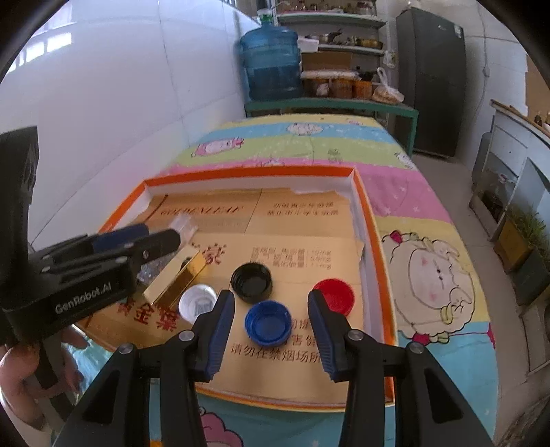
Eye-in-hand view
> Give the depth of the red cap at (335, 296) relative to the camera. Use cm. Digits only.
14.0
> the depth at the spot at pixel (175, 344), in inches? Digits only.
2.7
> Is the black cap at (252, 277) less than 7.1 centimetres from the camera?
No.
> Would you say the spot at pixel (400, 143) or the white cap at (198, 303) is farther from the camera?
spot at pixel (400, 143)
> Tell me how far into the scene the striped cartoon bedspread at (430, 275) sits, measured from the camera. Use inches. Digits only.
5.9
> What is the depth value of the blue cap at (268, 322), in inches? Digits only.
5.4
